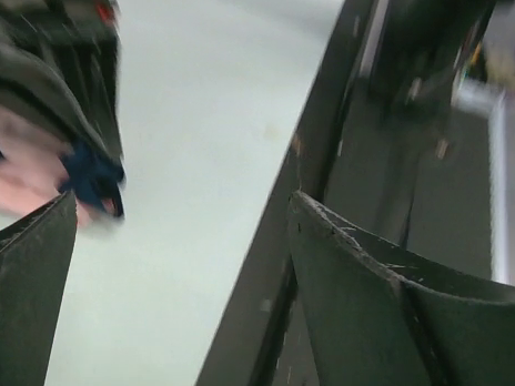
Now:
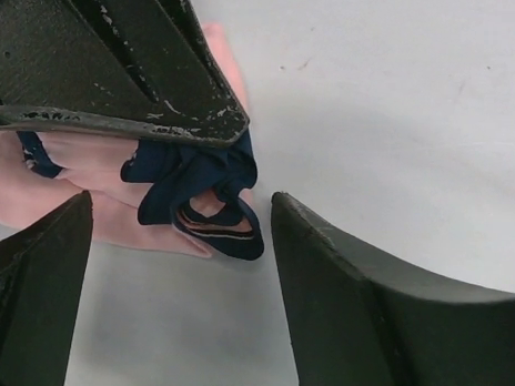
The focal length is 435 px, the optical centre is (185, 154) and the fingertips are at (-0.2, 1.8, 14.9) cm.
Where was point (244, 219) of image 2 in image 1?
[111, 198]
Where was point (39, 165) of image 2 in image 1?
out of view
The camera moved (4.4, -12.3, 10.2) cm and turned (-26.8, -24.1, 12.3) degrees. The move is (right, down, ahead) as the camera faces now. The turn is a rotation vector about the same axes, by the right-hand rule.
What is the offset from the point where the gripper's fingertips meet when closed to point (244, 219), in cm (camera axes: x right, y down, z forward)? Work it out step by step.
Match in image 1: (111, 198)
Lens distortion: small
Without the rotation = (111, 198) rotated by (26.8, 24.1, -12.3) degrees = (289, -21)
Shift in y = -21 - 219 = -240 px
Pixels from centre = -21 - 154 = -175 px
Depth = (focal length × move down - pixels from centre × move ahead) / shift = (435 × (-12.3) - (-175) × 10.2) / (-240) = (-5350.5 - (-1785)) / (-240) = -3565.5 / (-240) = 14.9 cm
Right of the camera = (x - centre x) × depth / focal length = (244 - 185) × 14.9 / 435 = 2.0 cm
Down from the camera = (y - centre y) × depth / focal length = (219 - 154) × 14.9 / 435 = 2.2 cm
From the fingertips = (right, down, depth) - fingertips = (2.0, 2.2, 14.9) - (-0.2, 1.8, 14.9) = (2.2, 0.4, 0.0) cm
Would the fingertips close on that exact spot? maybe
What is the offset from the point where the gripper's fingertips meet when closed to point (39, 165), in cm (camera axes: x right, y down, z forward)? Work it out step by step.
Match in image 1: out of view, so can't triangulate
Depth by eye ≈ 17.0 cm
Right of the camera = (x - centre x) × depth / focal length = (39 - 185) × 17.0 / 435 = -5.7 cm
Down from the camera = (y - centre y) × depth / focal length = (165 - 154) × 17.0 / 435 = 0.4 cm
From the fingertips = (right, down, depth) - fingertips = (-5.7, 0.4, 17.0) - (-0.2, 1.8, 14.9) = (-5.5, -1.4, 2.1) cm
Would the fingertips close on that exact spot? no
